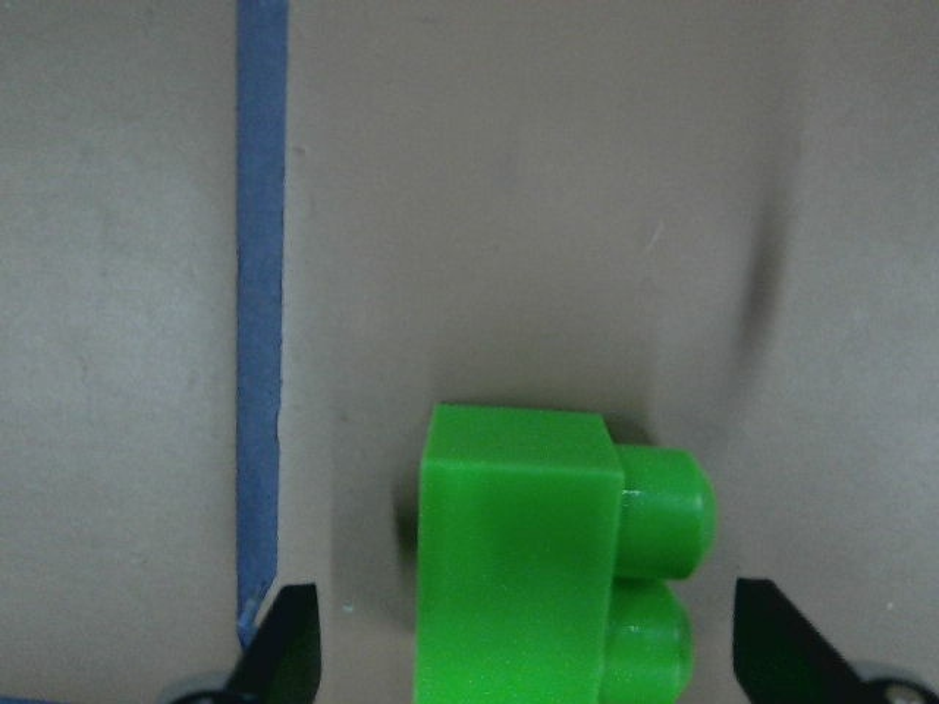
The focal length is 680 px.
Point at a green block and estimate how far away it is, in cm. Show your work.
Pixel: (533, 502)
Edge pixels: (418, 554), (698, 559)
Apparent span = √((698 - 418)² + (559 - 554)²) = 280 px
Actual span ≈ 5.4 cm
Distance from the camera = focal length × actual span / apparent span = 680 × 5.4 / 280 = 13.1 cm
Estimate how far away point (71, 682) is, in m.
0.180
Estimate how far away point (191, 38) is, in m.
0.136
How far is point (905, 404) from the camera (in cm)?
15.0
